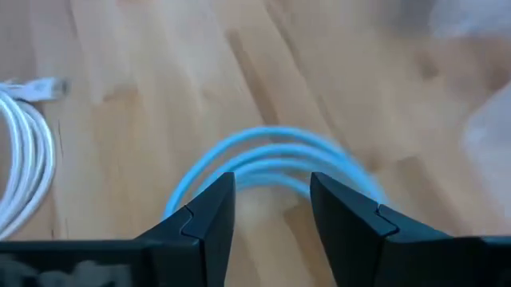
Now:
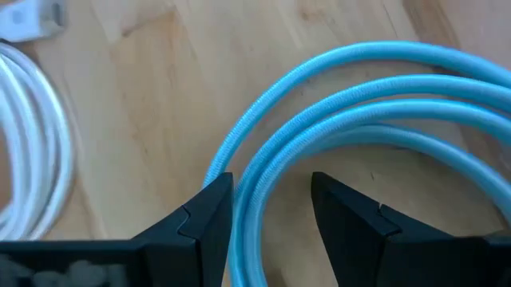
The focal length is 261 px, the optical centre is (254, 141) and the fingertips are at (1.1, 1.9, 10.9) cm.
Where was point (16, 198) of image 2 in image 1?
[4, 199]
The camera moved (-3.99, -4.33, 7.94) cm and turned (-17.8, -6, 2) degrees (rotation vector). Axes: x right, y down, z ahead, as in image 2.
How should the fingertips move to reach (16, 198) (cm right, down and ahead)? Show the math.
In image 1: (4, 199)
Lens distortion: small
With the camera's turn undone = (4, 199) rotated by (17.8, 6, -2) degrees = (57, 123)
Parallax in y = 123 − 198 = -75 px
Pixels from centre = 123 − 141 = -18 px
Depth = (focal length × move down − pixels from centre × move ahead) ÷ parallax = (261 × (-4.33) − (-18) × 7.94) ÷ (-75) = (-1130.13 − (-142.92)) ÷ (-75) = -987.21 ÷ (-75) = 13.2 cm
Right of the camera ≈ -12.2 cm
Down from the camera ≈ 2.9 cm
From the fingertips = (right, down, depth) − fingertips = (-12.2, 2.9, 13.2) − (1.1, 1.9, 10.9) = (-13.3, 1.0, 2.3) cm
Between the fingers? no
